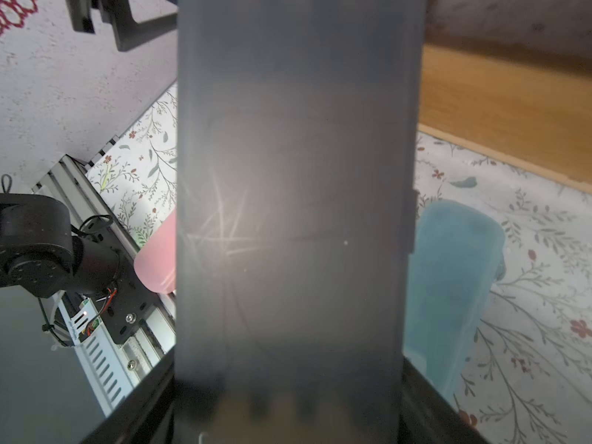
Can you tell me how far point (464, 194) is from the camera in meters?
0.295

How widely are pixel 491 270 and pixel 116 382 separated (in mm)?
438

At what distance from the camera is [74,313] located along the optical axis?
34.4 centimetres

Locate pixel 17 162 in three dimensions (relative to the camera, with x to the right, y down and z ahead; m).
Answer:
(-0.534, -0.106, 0.440)

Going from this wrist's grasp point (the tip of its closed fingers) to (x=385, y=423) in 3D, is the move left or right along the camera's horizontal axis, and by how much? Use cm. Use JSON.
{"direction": "right", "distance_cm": 2.9}

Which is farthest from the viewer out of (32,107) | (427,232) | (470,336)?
(32,107)

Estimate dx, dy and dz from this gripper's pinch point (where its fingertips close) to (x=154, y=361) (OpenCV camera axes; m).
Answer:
(-0.167, 0.107, 0.196)

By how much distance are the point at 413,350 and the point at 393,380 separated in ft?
0.693

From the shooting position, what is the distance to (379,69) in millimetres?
62

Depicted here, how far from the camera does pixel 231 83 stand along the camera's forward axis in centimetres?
6.2

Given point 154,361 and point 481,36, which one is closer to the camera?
point 154,361

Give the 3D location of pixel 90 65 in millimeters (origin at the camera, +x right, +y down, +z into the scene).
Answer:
(-396, -282, 451)

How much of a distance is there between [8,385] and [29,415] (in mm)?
64

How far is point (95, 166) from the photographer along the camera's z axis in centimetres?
45.5

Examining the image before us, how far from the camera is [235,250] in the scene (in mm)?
65

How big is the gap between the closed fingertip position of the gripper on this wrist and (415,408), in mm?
45

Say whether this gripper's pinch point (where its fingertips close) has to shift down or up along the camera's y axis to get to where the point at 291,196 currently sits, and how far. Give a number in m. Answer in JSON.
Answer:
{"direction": "up", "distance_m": 0.056}

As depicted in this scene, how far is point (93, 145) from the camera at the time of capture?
0.516m

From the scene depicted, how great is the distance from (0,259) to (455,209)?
18.03 inches

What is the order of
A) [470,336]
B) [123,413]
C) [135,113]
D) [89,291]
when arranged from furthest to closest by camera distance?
[135,113] > [89,291] > [470,336] > [123,413]

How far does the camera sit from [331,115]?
62mm

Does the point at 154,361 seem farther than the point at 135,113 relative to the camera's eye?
No

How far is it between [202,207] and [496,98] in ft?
1.255

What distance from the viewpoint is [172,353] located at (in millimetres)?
81

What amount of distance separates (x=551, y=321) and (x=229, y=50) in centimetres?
32.3

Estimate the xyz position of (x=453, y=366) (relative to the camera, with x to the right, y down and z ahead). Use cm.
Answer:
(14.2, 12.2, 23.7)
